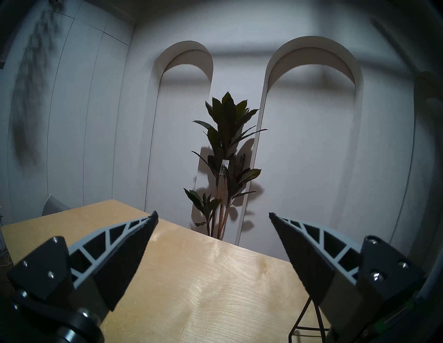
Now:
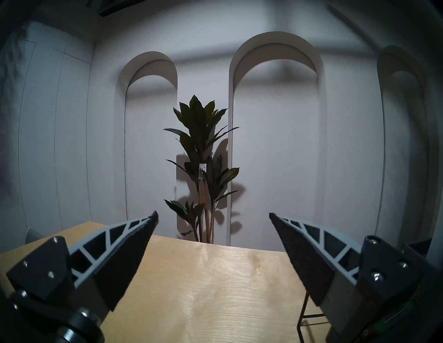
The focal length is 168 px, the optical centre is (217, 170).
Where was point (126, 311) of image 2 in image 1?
[138, 291]
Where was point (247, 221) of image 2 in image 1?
[260, 223]
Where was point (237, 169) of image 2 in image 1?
[258, 171]
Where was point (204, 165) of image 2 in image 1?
[227, 162]
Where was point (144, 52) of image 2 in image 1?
[183, 41]
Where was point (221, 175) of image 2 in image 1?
[242, 174]
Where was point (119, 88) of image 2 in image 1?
[154, 74]
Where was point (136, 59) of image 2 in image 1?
[174, 47]
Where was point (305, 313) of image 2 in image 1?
[299, 324]
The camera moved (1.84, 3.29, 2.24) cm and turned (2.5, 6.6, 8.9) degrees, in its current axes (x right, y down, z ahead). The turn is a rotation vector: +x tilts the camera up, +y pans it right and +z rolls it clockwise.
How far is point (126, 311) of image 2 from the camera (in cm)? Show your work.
Match in image 1: (138, 291)
Lens distortion: too large to triangulate
Estimated depth ≈ 31.7 cm
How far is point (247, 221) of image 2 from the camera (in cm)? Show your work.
Match in image 1: (260, 223)
Lens distortion: small
Without the rotation = (260, 223) rotated by (-2.5, -6.6, -8.9) degrees = (248, 224)
Disparity in y = 224 − 221 = 3 px, too small to triangulate
Estimated depth ≈ 164.6 cm
